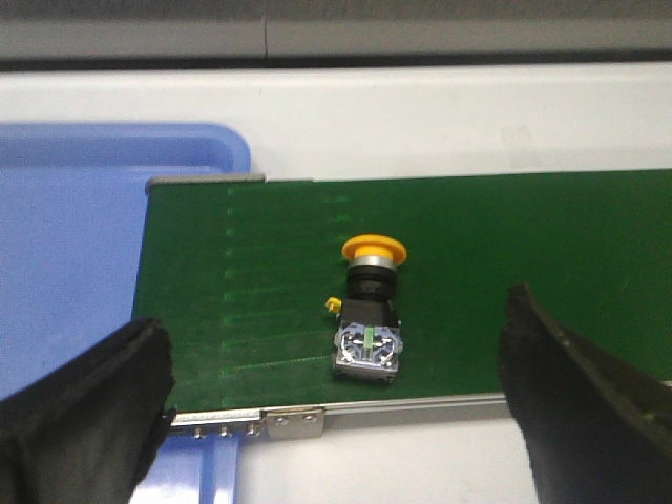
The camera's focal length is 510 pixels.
At what distance from the camera does the button at pixel <368, 311> appear? Report lengths in cm. Close to 28.5 cm.
How far into the scene is pixel <318, 308>, counting from the camera? Report lengths in cm. It's 30.5 cm away.
Tell me the distance from the camera to the blue tray at pixel <74, 264>. Report lengths in cm. About 37.9 cm.
distance from camera to pixel <487, 289>? Report lengths in cm. The camera is 31.7 cm from pixel <487, 289>.
Is pixel <44, 92> nearer to the point the photo was taken from than pixel <67, 264>? nope
distance camera pixel <468, 159>
Report lengths in cm. Roughly 44.7 cm.
